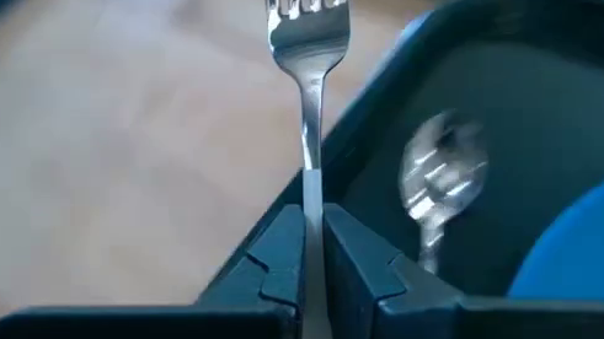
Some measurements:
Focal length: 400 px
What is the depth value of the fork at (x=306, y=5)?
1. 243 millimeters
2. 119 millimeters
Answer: 2
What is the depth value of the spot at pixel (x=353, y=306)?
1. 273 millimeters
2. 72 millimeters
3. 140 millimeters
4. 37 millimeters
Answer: 2
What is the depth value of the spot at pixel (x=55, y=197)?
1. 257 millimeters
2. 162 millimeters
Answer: 1
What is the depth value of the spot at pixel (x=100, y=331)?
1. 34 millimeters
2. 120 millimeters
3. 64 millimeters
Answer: 1
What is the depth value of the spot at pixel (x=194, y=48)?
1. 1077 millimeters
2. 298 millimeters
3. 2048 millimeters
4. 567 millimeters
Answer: 2
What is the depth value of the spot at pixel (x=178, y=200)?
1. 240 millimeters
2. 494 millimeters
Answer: 1
